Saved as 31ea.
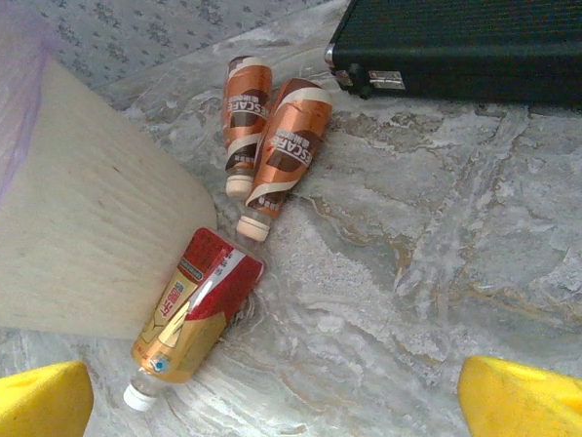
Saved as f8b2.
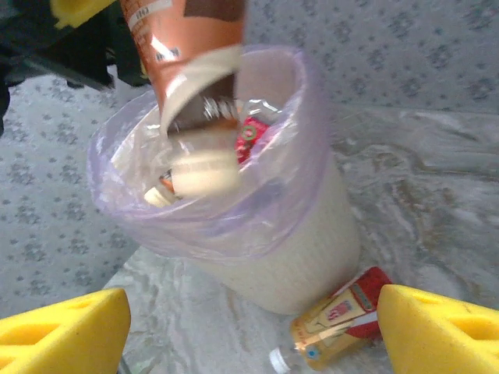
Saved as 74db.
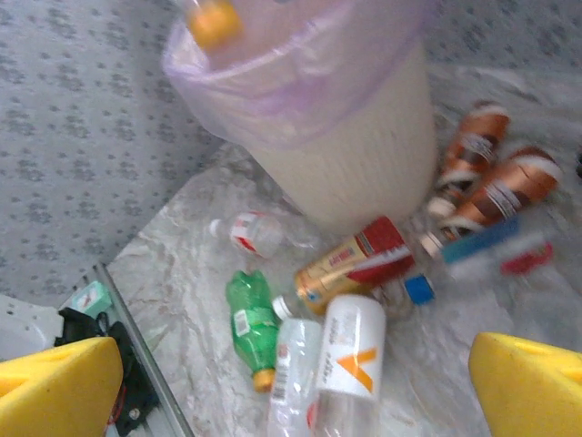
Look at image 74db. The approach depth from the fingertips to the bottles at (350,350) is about 8 inches.
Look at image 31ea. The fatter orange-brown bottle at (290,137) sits 12 inches from the gripper's fingertips.
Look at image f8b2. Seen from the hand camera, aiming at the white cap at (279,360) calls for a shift down.
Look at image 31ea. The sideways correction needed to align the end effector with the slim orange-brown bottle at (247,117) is 1 inch left.
